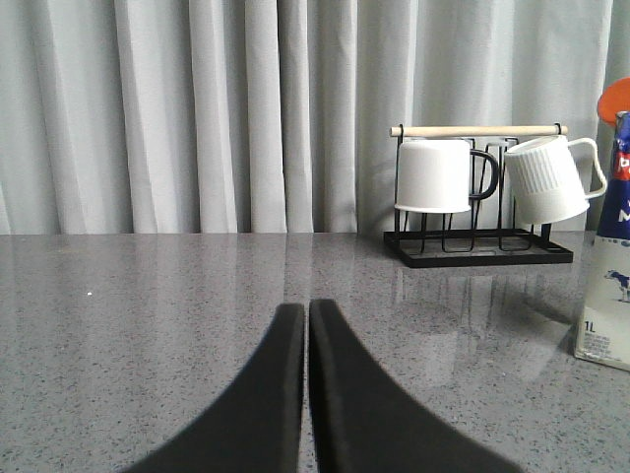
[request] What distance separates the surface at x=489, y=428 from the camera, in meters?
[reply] 0.323
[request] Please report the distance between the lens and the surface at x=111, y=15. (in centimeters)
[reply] 72.3
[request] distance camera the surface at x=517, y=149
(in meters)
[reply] 0.647
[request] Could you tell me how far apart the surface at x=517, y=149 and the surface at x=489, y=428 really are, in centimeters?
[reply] 42.5
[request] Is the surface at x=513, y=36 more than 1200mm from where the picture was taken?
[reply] No.
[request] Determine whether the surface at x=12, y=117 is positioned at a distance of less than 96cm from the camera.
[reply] Yes.
